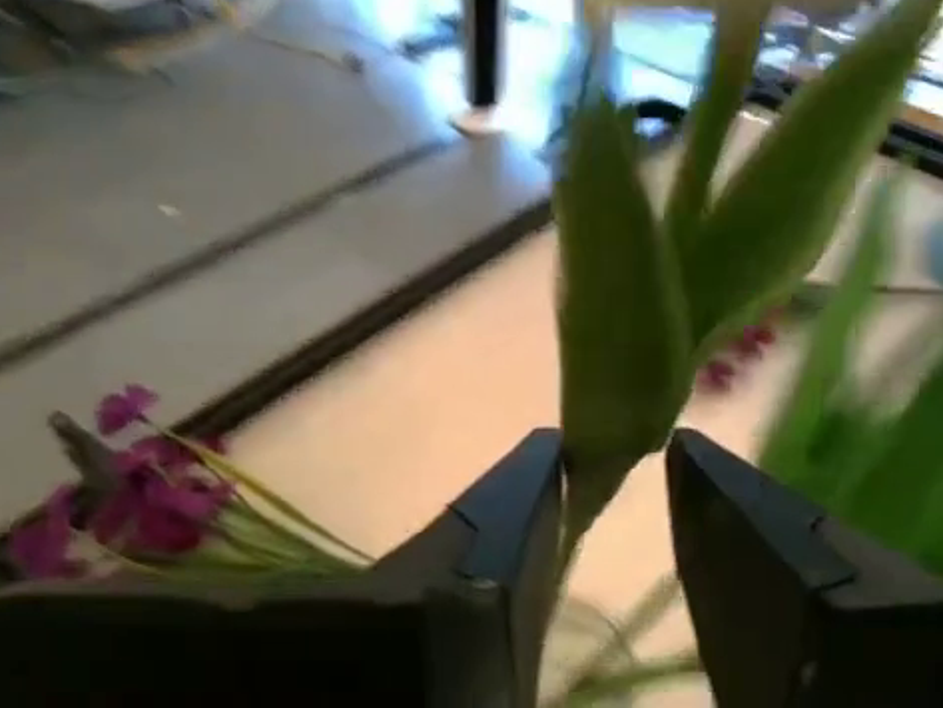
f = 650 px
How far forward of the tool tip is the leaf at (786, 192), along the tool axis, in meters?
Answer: 0.012 m
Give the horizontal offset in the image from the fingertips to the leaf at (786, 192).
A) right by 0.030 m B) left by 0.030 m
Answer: A
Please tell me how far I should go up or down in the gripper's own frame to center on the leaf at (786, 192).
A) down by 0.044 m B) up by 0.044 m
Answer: B
